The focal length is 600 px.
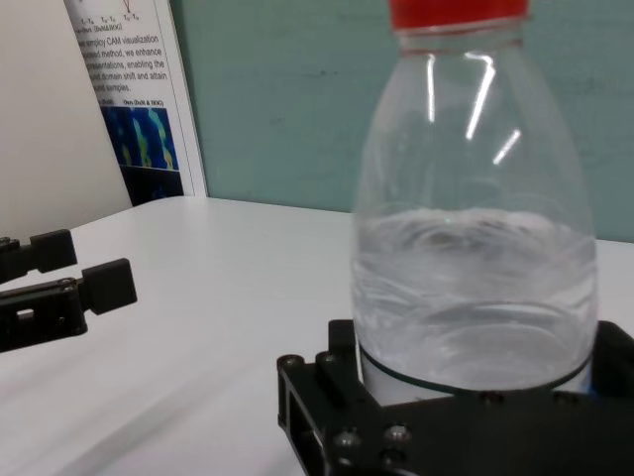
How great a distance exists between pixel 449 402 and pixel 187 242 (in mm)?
573

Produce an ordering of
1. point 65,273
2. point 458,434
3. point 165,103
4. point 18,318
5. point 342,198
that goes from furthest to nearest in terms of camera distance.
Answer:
point 165,103 > point 342,198 > point 65,273 > point 18,318 > point 458,434

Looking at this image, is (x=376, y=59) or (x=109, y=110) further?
(x=109, y=110)

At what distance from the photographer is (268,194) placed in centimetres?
77.4

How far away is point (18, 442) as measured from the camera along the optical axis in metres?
0.354

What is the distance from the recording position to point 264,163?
75.7 cm

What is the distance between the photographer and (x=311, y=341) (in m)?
0.434

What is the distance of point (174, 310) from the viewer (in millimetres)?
505

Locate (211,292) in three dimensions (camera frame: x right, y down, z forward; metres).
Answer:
(-0.102, 0.041, 0.535)

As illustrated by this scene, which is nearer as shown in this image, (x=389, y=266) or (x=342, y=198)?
(x=389, y=266)

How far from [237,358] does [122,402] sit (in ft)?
0.260

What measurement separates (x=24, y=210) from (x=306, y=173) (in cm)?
35.6

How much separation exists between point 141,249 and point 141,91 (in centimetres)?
26.3

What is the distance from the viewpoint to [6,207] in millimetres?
736

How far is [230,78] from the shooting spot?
0.736 m

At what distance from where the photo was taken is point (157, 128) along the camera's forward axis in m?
0.824

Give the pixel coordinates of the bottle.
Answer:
[475,249]

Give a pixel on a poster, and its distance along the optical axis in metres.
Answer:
(130, 99), 0.830 metres

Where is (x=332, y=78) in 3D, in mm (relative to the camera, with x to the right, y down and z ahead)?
(7, -183, 659)
